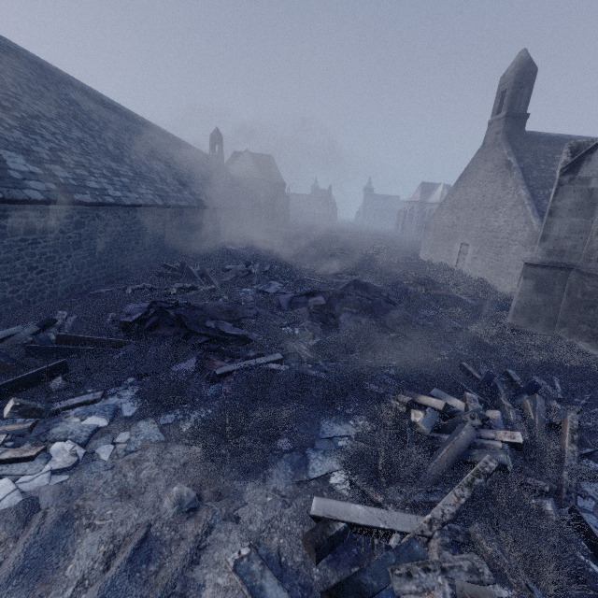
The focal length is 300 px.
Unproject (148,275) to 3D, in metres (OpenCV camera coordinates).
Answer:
(-5.49, -0.87, 10.88)

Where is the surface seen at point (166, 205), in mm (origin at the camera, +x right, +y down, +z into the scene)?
(-6526, -4635, 14758)

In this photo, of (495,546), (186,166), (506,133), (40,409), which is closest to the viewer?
(495,546)

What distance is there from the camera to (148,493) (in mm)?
3271

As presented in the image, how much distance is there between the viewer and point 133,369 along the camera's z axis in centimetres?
561

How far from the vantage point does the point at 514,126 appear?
17656mm

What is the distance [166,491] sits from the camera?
333cm

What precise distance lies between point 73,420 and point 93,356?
1.40m

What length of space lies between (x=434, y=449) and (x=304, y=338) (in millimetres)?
3829

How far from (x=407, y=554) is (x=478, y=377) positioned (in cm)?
405

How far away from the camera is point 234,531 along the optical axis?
9.79 ft

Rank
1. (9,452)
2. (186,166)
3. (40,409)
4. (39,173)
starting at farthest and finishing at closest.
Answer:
(186,166) → (39,173) → (40,409) → (9,452)

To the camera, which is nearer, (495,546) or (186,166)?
(495,546)

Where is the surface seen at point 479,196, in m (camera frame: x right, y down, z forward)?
(11.67, -6.60, 19.30)

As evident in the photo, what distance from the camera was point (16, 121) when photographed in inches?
364

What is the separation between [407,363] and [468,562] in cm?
359

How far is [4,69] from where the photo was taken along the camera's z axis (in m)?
10.9

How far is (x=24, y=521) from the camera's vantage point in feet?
9.52

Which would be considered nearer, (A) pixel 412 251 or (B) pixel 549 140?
(B) pixel 549 140

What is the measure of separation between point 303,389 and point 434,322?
539 cm

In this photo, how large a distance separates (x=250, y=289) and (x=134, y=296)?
14.5 ft

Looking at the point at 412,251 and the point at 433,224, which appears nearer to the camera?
the point at 433,224

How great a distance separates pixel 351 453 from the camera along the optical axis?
388 centimetres
